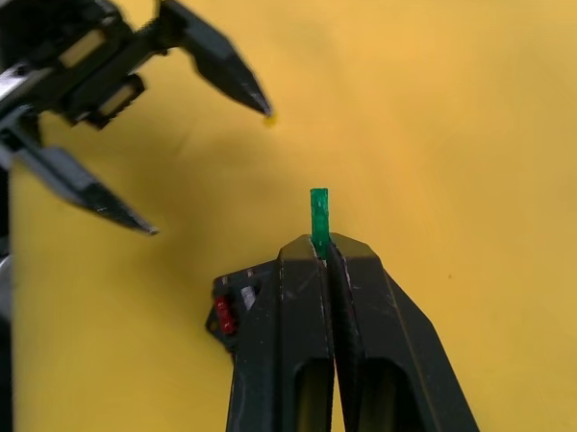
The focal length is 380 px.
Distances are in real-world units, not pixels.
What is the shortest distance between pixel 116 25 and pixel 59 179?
7.3cm

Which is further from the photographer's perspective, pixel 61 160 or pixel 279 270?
pixel 61 160

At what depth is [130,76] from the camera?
0.602ft

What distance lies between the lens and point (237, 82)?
17.2 centimetres

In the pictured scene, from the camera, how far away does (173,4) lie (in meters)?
0.175

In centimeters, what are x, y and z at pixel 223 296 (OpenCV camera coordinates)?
(-3.6, 4.5, 20.9)

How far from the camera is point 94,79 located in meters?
0.170

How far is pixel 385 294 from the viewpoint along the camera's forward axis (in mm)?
68

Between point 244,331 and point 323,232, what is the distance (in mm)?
34

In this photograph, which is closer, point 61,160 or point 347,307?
point 347,307

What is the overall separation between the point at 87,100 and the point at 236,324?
5.29 inches

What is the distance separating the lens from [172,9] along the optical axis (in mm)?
174

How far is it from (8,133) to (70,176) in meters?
0.032

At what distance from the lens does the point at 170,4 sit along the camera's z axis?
0.573ft

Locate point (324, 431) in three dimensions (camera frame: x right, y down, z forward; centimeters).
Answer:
(0.6, 3.5, 6.1)

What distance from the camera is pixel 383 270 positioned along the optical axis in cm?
7.3

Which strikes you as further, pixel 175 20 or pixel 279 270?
pixel 175 20

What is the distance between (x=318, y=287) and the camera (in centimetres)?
7.0

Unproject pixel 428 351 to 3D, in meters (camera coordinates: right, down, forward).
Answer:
(0.023, 0.022, 0.062)

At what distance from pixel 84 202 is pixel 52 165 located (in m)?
0.022
